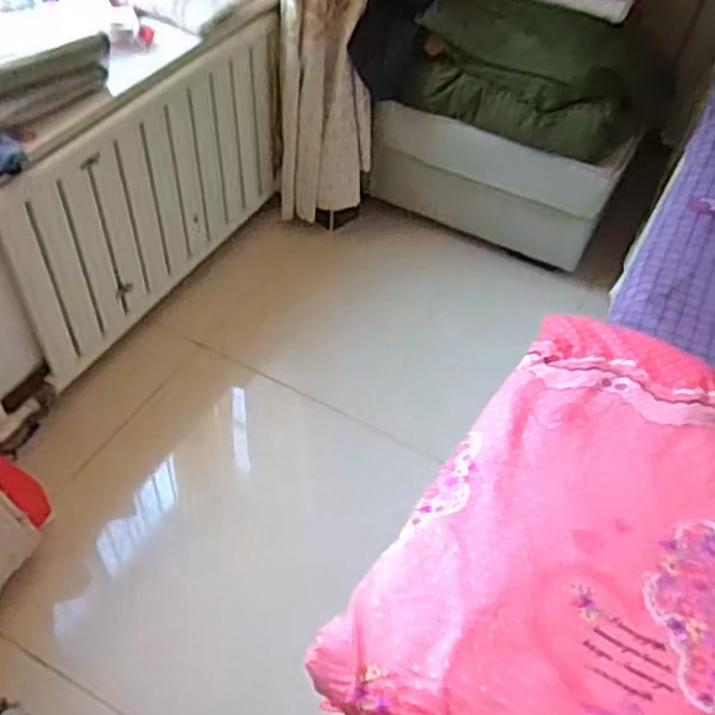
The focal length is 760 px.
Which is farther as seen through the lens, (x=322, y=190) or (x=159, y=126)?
(x=322, y=190)

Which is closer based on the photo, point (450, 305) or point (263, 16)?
point (263, 16)

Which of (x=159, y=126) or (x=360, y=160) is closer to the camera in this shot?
(x=159, y=126)

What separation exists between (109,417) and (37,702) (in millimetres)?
687

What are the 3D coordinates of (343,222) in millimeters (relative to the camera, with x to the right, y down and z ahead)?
(-40, -383, 2177)

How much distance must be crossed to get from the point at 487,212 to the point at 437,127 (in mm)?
280

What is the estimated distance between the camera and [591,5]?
1696 mm

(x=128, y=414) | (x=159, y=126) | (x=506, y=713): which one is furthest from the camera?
(x=128, y=414)

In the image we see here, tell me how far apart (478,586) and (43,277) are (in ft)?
3.62

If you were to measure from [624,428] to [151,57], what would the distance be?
49.25 inches

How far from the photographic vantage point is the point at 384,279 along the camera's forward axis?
88.42 inches

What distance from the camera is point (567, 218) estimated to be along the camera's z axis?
1.99m

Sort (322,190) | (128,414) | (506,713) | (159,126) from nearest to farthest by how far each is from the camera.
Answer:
(506,713), (159,126), (128,414), (322,190)

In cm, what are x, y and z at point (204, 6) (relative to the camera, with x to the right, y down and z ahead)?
(-32.8, -75.1, 165.2)

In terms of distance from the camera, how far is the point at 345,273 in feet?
7.29

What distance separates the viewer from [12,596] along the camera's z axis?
1.47 metres

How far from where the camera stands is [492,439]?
1033 millimetres

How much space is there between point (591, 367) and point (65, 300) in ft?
3.58

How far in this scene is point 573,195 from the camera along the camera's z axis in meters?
1.93

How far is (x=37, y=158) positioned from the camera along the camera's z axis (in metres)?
1.40

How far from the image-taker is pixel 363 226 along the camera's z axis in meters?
2.20

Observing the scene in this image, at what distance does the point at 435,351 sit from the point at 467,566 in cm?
140.9

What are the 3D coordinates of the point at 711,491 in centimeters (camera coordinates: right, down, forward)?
(44.2, 16.7, 94.5)
